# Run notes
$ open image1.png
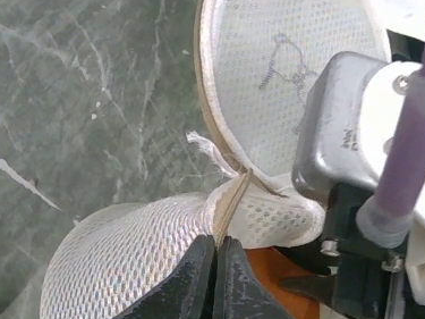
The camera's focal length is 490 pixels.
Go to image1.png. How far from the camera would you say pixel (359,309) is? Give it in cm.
16.4 cm
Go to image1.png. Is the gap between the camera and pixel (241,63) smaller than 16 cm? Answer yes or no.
no
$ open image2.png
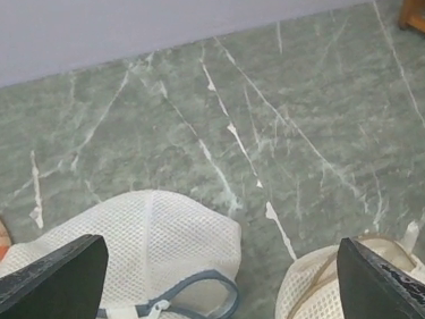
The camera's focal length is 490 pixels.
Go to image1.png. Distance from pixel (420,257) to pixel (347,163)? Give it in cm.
3.6 cm
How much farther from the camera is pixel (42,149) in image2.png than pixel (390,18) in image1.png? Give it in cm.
23.2 cm
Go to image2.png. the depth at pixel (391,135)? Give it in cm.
54.7 cm
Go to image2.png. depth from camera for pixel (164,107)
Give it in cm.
59.1 cm
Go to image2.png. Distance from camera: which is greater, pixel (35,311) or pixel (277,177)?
pixel (277,177)
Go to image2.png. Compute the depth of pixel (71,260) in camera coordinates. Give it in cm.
12.1 cm
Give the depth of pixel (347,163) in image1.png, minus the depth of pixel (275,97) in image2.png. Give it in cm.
-46.7 cm
